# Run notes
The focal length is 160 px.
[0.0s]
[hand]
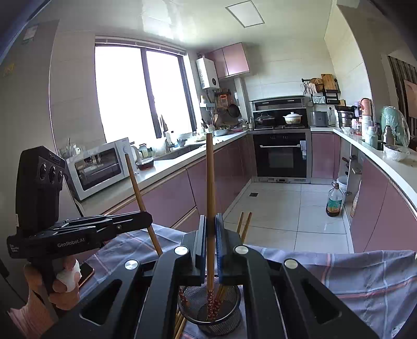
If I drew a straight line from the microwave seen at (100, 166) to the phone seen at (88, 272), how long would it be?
0.65 metres.
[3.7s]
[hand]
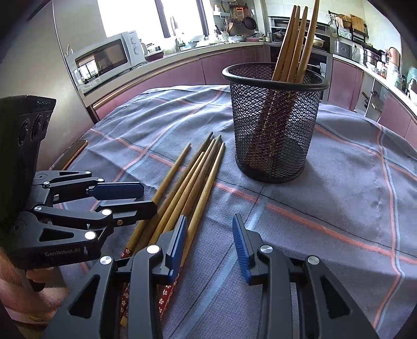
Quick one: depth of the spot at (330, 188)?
0.13 metres.
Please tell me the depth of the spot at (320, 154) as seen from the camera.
0.16 metres.
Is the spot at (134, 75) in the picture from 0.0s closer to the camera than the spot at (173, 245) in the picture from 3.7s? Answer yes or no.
No.
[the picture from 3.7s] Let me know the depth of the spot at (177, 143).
0.22 metres.
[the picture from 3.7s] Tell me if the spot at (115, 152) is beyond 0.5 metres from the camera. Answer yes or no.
No.
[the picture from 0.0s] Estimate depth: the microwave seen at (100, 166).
0.79 metres.
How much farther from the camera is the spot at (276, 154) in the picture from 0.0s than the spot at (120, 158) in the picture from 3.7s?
1.88 metres.
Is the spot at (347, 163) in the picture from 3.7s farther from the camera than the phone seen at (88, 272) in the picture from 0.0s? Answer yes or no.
No.
